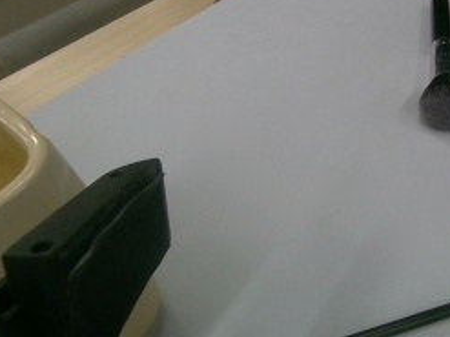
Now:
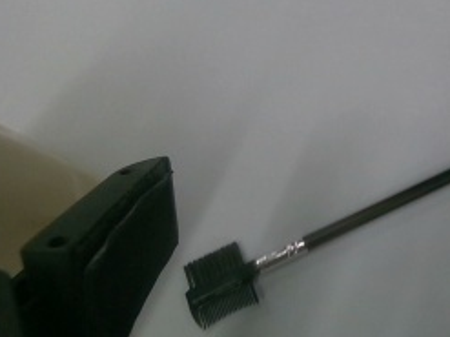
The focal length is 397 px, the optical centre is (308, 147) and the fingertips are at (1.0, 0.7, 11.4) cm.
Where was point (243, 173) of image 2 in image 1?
[262, 284]
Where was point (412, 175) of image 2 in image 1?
[410, 306]
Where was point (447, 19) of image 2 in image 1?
[448, 181]
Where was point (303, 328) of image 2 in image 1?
out of view
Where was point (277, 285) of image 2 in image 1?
out of view
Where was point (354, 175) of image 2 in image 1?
[359, 298]
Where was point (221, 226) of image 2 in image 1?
[235, 329]
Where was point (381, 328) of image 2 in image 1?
out of view
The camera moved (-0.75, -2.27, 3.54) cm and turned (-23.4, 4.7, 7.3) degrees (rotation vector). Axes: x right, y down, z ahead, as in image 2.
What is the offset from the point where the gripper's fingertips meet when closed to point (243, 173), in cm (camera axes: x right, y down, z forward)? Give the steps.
In image 1: (262, 284)
Lens distortion: small
Corrected for the turn = (262, 284) rotated by (23.4, -4.7, -7.3) degrees = (239, 124)
Disparity in y = 124 - 173 = -49 px
Pixels from centre = 124 - 147 = -23 px
Depth = (focal length * move down - pixels from centre * move ahead) / disparity = (397 * (-2.27) - (-23) * 3.54) / (-49) = (-901.19 - (-81.42)) / (-49) = -819.77 / (-49) = 16.7 cm
Right of the camera = (x - centre x) * depth / focal length = (243 - 308) * 16.7 / 397 = -2.7 cm
Down from the camera = (y - centre y) * depth / focal length = (173 - 147) * 16.7 / 397 = 1.1 cm
Offset = (right, down, depth) - fingertips = (-2.7, 1.1, 16.7) - (1.0, 0.7, 11.4) = (-3.7, 0.4, 5.3) cm
Would closing now pinch that exact spot? no
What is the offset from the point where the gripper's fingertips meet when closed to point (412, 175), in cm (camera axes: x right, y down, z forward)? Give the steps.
In image 1: (410, 306)
Lens distortion: small
Corrected for the turn = (410, 306) rotated by (23.4, -4.7, -7.3) degrees = (378, 124)
Disparity in y = 124 - 175 = -51 px
Pixels from centre = 124 - 147 = -23 px
Depth = (focal length * move down - pixels from centre * move ahead) / disparity = (397 * (-2.27) - (-23) * 3.54) / (-51) = (-901.19 - (-81.42)) / (-51) = -819.77 / (-51) = 16.1 cm
Right of the camera = (x - centre x) * depth / focal length = (412 - 308) * 16.1 / 397 = 4.2 cm
Down from the camera = (y - centre y) * depth / focal length = (175 - 147) * 16.1 / 397 = 1.1 cm
Offset = (right, down, depth) - fingertips = (4.2, 1.1, 16.1) - (1.0, 0.7, 11.4) = (3.2, 0.4, 4.7) cm
Would closing now pinch that exact spot? no
